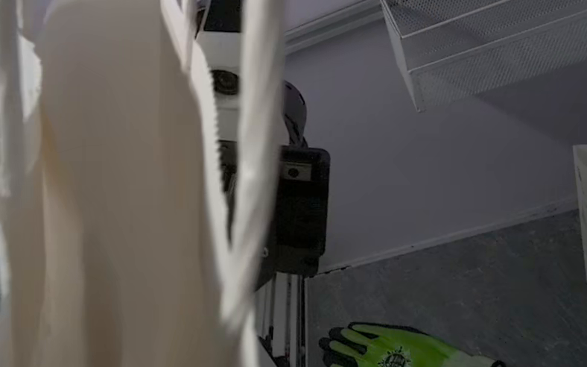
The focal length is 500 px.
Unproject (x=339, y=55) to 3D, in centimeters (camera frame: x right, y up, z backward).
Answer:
(6.5, 18.1, -74.9)

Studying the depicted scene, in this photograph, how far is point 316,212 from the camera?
272mm

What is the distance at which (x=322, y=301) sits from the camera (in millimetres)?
863

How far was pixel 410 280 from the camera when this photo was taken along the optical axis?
0.833 metres

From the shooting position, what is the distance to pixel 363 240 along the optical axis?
910mm

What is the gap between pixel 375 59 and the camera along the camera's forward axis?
2.469 feet

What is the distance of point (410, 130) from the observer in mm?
810

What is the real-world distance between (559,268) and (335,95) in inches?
14.81

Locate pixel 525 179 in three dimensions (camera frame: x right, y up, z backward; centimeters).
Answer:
(35.7, 1.3, -84.9)

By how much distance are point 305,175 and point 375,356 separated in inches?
20.68

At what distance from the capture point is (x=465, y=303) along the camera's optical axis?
2.527 feet

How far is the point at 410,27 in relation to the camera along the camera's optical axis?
0.718 meters

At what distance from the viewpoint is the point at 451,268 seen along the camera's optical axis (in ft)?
2.699

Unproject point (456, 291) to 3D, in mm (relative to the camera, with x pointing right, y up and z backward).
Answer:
(229, -139, -789)

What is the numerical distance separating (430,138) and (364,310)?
10.58 inches
